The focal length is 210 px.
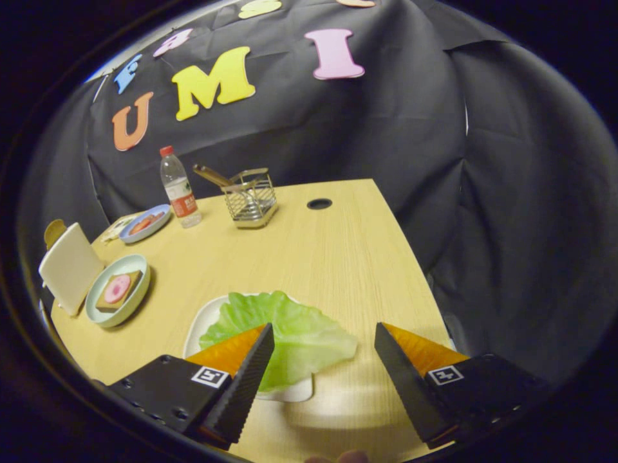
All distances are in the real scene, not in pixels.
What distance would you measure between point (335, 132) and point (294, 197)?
332 millimetres

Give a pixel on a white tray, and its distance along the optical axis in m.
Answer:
[201, 324], 0.210 m

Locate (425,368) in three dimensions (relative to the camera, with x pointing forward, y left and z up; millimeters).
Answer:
(67, -55, -77)

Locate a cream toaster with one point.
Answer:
(69, 266)

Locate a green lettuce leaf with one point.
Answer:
[288, 328]

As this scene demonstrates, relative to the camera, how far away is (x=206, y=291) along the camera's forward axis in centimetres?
27.9

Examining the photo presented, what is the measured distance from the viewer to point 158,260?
389mm

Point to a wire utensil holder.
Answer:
(250, 198)

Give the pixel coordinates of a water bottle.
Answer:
(179,188)

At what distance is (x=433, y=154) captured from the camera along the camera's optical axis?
573mm

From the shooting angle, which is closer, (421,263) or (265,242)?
(265,242)

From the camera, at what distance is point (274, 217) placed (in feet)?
1.467

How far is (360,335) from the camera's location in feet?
0.597

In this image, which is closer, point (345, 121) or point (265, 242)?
point (265, 242)

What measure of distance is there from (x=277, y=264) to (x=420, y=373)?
0.267 m

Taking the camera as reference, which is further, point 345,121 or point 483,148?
point 345,121

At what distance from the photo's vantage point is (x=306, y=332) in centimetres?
17.9

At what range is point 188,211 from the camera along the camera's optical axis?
0.471 m

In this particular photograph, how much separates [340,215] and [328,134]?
0.417 metres

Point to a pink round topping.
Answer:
(118, 289)

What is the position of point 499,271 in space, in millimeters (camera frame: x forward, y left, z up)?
(407, -564, -137)

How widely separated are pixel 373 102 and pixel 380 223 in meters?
0.524

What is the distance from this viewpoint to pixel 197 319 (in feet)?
0.706
